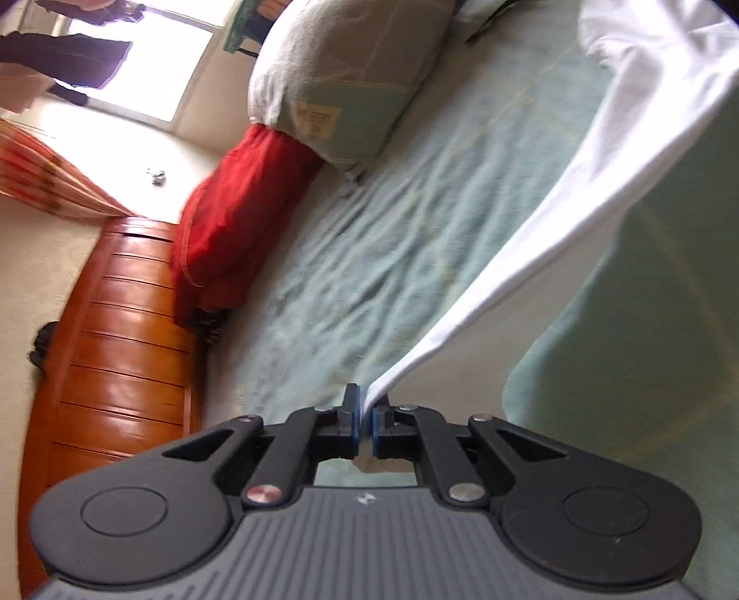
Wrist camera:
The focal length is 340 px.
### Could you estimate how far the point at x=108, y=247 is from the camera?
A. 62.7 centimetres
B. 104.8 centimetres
B.

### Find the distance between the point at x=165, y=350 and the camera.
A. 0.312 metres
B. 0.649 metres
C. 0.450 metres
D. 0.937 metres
D.

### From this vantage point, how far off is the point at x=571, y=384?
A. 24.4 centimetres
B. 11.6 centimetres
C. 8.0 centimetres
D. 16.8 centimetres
D.

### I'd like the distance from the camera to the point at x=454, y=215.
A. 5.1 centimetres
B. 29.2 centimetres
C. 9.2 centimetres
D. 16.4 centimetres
B.

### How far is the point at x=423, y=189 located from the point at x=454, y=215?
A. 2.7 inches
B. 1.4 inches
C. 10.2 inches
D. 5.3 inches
A.

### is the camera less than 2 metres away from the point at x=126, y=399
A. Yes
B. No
A.

